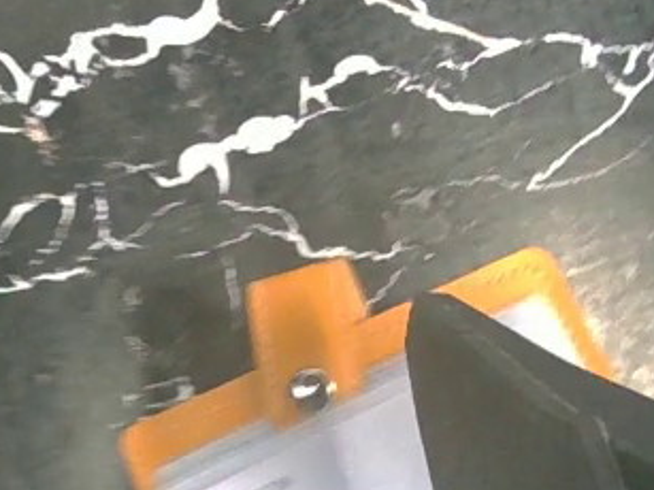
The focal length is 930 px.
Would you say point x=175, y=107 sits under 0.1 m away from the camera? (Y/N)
N
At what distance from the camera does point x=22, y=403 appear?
~0.218 m
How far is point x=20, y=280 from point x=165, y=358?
~0.042 m
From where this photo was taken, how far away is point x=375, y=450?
~0.196 m
